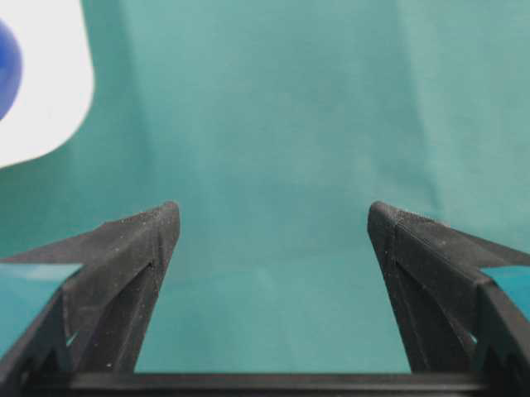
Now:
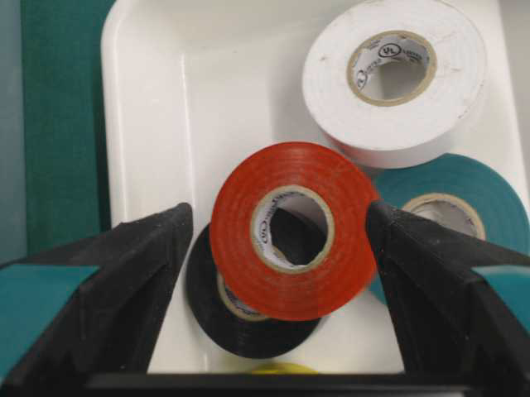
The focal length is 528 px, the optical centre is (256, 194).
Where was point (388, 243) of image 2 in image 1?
on the gripper
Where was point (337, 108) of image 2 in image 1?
out of view
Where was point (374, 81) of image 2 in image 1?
out of view
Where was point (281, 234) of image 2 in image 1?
out of view
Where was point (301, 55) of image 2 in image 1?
out of view
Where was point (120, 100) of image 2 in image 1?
out of view
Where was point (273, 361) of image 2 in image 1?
out of view
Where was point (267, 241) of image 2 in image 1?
out of view
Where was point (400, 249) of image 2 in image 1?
on the gripper
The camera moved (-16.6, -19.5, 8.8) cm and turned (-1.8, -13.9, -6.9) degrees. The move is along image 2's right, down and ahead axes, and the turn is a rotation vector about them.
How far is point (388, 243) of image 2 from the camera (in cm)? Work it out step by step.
Match in image 1: it moves with the camera, so can't triangulate
Depth by eye ~ 14.0 cm
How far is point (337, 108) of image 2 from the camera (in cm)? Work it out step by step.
Match in image 1: out of view, so can't triangulate
Depth by eye ~ 21.0 cm
